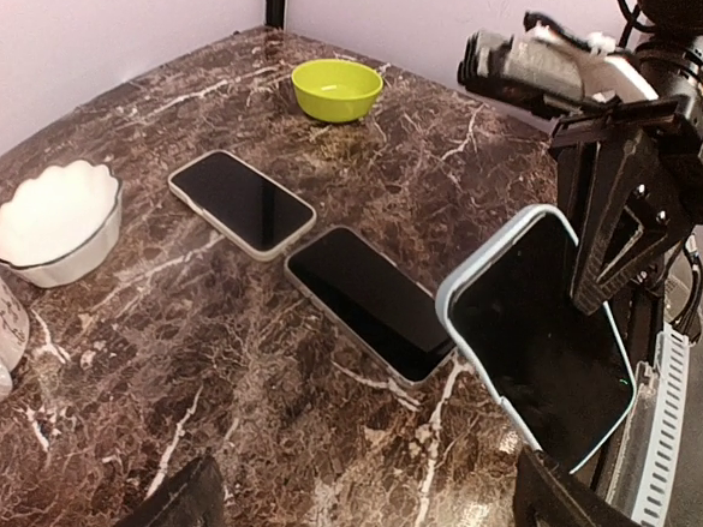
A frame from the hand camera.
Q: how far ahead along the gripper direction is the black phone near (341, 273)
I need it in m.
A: 0.239 meters
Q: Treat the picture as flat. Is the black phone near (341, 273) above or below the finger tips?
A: above
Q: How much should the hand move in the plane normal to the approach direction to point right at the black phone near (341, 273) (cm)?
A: left by 1.9 centimeters and down by 5.6 centimeters
